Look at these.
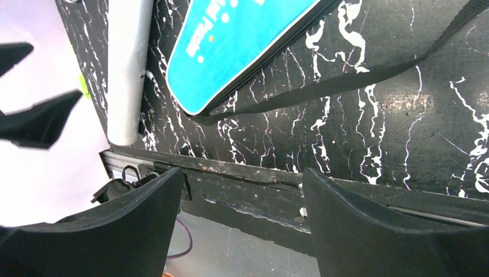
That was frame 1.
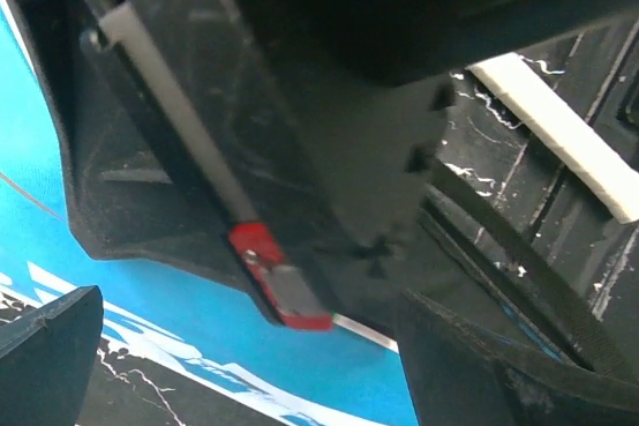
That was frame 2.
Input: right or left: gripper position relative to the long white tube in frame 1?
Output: right
